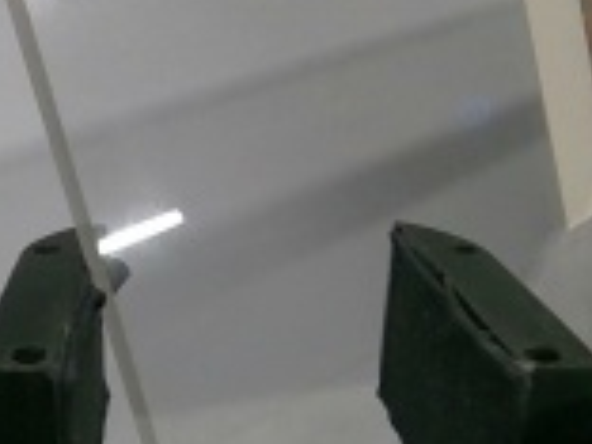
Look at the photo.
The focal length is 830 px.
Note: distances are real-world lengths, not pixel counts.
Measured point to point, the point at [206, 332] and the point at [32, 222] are 2 inches apart.
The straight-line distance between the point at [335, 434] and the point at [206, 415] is 1 inch.
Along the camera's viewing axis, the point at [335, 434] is 7 inches out.
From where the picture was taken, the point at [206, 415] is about 7 inches away.
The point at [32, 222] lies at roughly 8 inches from the camera.
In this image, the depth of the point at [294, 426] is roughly 7 inches.
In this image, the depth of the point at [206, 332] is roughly 7 inches.
